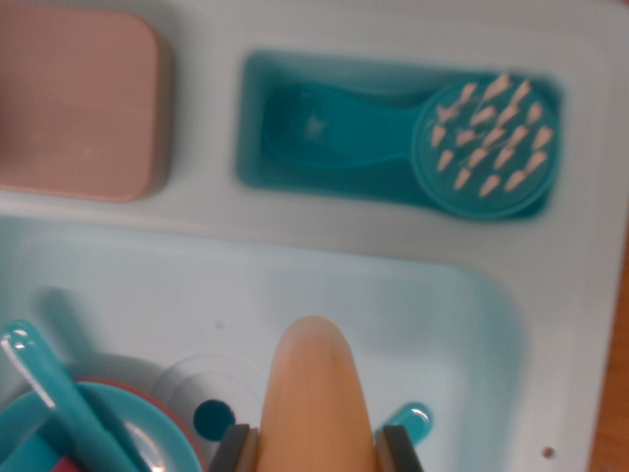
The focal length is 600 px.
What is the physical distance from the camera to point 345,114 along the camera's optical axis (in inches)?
8.09

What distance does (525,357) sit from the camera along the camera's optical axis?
18.2 centimetres

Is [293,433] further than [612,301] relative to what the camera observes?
No

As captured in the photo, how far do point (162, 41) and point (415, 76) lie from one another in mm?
73

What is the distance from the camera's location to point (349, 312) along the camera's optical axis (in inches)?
9.57

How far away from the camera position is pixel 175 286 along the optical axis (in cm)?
24.4

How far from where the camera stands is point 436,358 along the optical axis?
0.798 feet

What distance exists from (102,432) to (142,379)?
2.5cm

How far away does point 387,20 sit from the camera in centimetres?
16.9

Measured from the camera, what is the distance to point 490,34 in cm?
16.9

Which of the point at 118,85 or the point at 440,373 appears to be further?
the point at 440,373

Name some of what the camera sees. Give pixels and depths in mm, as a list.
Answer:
- orange detergent bottle (316, 393): 144 mm
- pink sponge (79, 102): 159 mm
- pale blue sink (412, 295): 242 mm
- teal dish brush (432, 138): 168 mm

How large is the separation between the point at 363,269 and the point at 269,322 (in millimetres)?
44

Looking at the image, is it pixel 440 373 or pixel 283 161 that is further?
pixel 440 373

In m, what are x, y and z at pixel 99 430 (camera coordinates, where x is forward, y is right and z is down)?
(0.235, -0.085, 0.073)

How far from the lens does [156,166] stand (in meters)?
0.164

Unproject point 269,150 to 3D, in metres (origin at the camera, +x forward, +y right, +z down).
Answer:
(0.205, -0.017, -0.031)

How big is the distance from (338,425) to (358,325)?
0.358 ft
